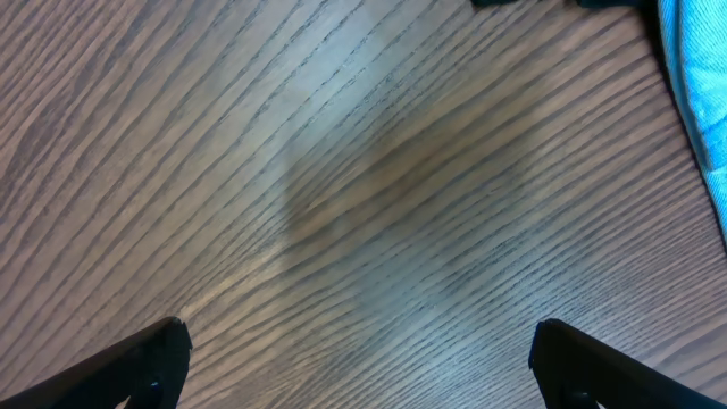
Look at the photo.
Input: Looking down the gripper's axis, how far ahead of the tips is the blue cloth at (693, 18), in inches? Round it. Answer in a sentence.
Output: The fingertips would come level with the blue cloth at (693, 18) after a forward move of 3 in.
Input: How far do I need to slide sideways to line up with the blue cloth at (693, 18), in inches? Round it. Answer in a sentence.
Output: The lateral shift required before the jaws line up with the blue cloth at (693, 18) is 5 in to the right.
